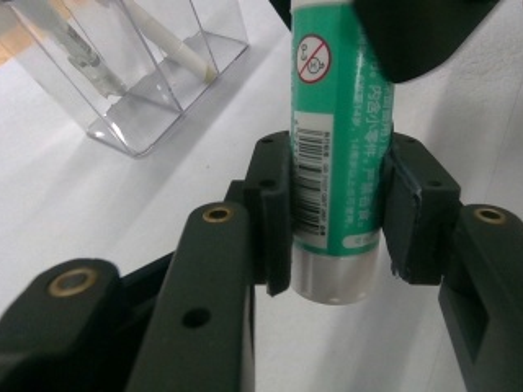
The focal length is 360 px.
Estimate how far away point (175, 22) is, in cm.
20.7
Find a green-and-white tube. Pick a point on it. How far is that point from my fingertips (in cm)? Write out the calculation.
Where the fingertips would meet: pixel (326, 180), depth ≈ 10.8 cm
Green-and-white tube: pixel (340, 85), depth ≈ 7.2 cm
Forward = object depth - fingertip depth = 7.2 - 10.8 = -3.6 cm
Right of the fingertips ≈ 0.1 cm
Down from the fingertips ≈ -1.8 cm
Total distance = sqrt(forward^2 + right^2 + down^2) = sqrt((-3.6)^2 + 0.1^2 + (-1.8)^2) = 4.0 cm
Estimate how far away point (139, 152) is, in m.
0.23
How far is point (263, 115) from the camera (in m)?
0.23
